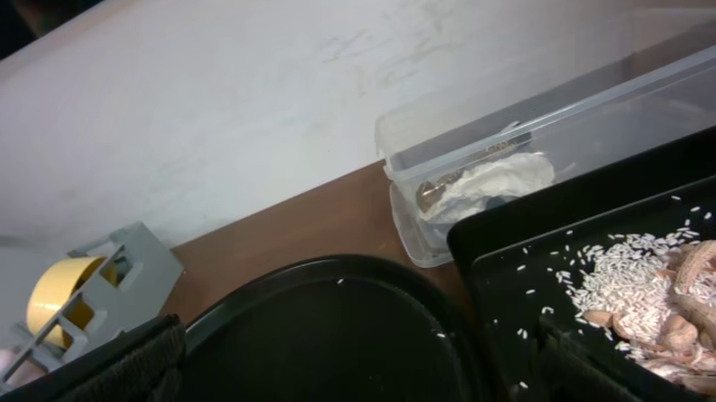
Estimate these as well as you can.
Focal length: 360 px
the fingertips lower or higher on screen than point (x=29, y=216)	Lower.
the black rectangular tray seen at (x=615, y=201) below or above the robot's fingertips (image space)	Above.
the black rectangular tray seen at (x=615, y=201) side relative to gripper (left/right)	Right.
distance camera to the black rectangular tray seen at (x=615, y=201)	31.3 cm.
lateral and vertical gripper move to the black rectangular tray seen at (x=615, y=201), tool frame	Right: 22.6 cm and down: 6.0 cm.
